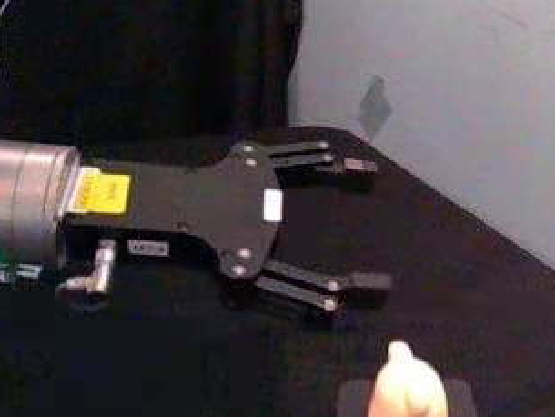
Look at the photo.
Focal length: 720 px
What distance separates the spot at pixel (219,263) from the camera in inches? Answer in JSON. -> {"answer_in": 12.7}
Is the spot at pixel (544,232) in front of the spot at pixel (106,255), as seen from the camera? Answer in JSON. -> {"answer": false}
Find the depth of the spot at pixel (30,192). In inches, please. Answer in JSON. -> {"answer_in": 12.8}
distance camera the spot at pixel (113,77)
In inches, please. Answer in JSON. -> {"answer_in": 36.6}
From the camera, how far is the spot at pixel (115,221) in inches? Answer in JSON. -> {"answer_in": 13.1}
